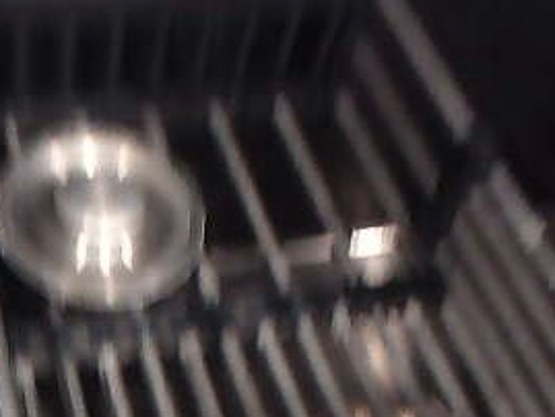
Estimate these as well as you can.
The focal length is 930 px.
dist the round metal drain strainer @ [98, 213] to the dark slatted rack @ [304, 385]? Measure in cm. ~10.4 centimetres
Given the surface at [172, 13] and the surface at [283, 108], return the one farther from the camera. the surface at [283, 108]
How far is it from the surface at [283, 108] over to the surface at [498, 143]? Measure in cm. ~17.5 centimetres
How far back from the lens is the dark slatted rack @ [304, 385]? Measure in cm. ~36.0 centimetres
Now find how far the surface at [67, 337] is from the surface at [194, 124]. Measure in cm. ~13.6 centimetres
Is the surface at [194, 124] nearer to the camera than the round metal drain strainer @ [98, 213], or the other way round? the round metal drain strainer @ [98, 213]
